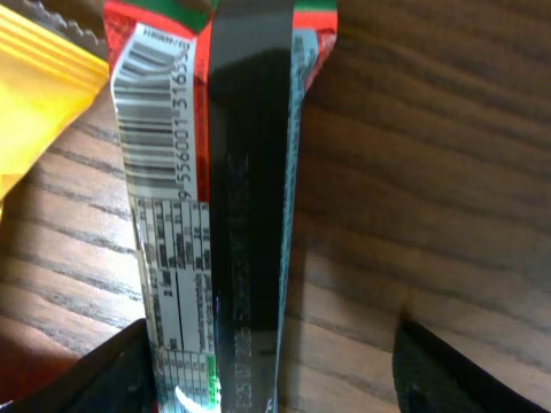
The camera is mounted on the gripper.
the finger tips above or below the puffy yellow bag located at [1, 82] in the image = below
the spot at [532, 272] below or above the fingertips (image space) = above
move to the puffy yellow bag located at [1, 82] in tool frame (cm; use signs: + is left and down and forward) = [+4.4, -6.4, -0.7]
